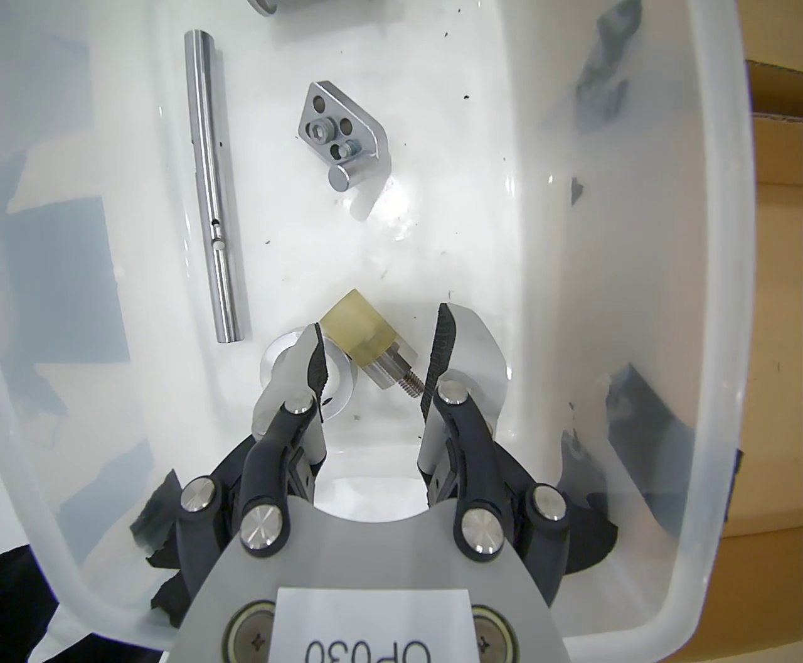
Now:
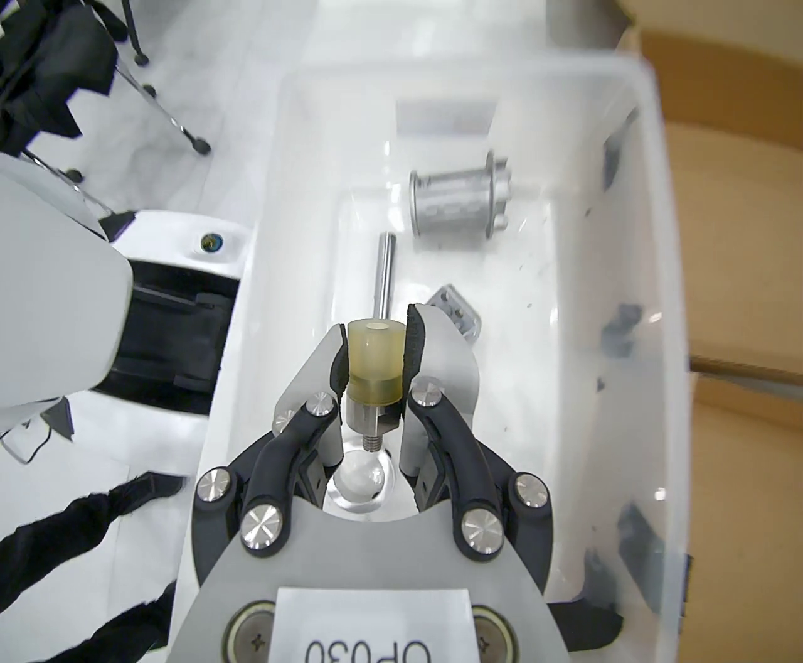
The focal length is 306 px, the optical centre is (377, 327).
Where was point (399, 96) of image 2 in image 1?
out of view
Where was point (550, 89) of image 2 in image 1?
out of view
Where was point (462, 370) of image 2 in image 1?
moved
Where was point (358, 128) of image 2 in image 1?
out of view
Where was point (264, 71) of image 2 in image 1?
out of view
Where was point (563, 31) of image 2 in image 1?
out of view
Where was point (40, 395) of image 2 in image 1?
out of view
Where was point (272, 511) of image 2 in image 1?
on the gripper
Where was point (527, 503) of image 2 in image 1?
on the gripper
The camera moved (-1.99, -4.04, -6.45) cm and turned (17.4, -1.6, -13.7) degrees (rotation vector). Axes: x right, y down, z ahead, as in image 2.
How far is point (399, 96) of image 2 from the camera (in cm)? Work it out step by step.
In image 1: out of view, so can't triangulate
Depth by eye ≈ 20.1 cm
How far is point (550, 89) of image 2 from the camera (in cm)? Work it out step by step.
In image 1: out of view, so can't triangulate
Depth by eye ≈ 16.9 cm
